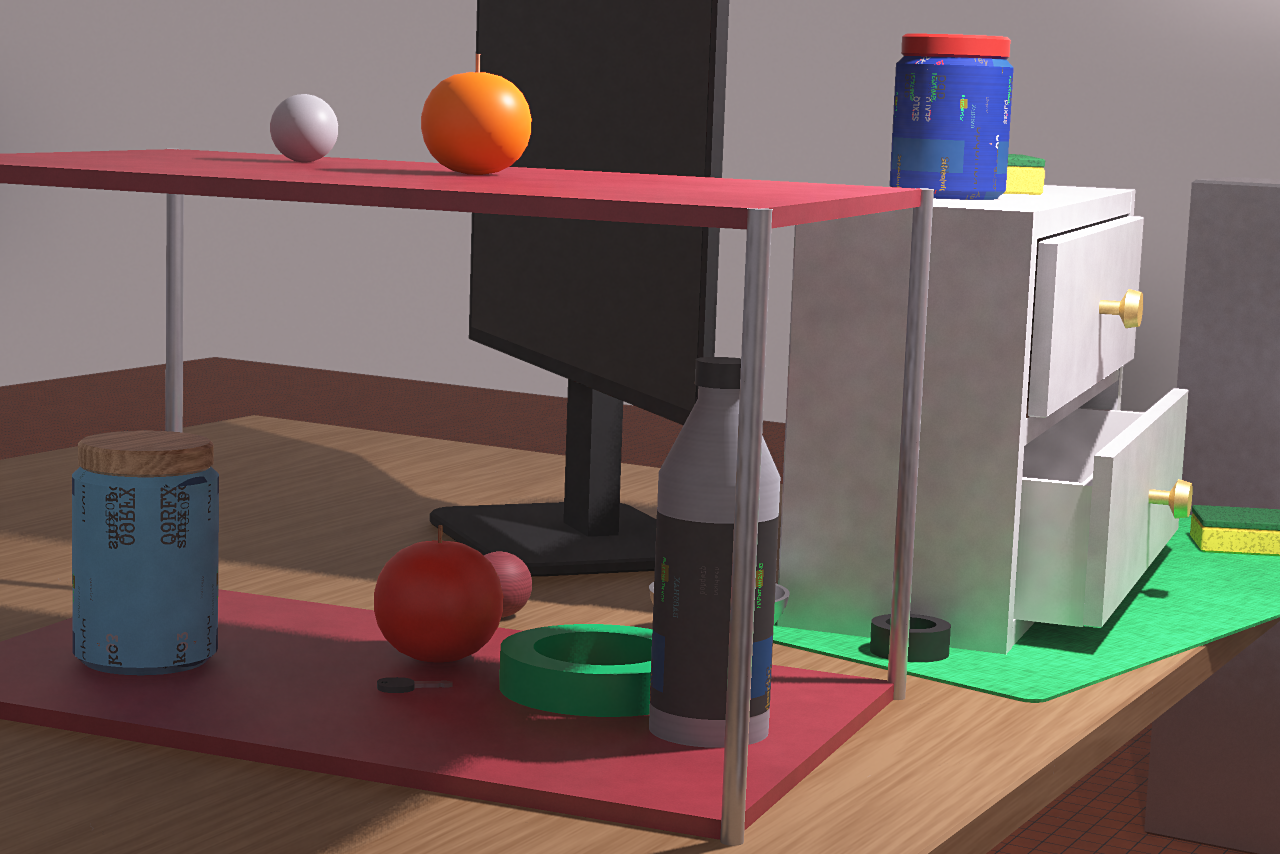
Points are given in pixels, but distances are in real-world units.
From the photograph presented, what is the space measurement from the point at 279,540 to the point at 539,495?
29.0 centimetres

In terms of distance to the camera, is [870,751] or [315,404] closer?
[870,751]

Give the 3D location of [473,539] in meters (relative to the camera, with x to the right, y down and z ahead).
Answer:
(-0.124, 0.084, 1.683)

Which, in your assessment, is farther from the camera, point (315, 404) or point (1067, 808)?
point (315, 404)

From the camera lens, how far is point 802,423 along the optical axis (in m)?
1.458

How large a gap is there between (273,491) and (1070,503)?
29.35 inches

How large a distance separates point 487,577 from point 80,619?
0.763 feet

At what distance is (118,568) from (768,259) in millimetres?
454

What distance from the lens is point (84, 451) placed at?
4.170 feet

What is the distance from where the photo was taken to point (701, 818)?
1.070m

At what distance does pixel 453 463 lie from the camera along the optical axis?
6.772ft

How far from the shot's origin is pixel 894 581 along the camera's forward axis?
1314 millimetres

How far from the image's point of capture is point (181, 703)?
122.7cm

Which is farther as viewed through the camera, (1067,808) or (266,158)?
(1067,808)

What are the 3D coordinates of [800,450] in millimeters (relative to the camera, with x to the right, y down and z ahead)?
(104, 15, 1460)

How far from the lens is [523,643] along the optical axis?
4.220 ft

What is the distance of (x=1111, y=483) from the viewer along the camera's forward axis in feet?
4.649
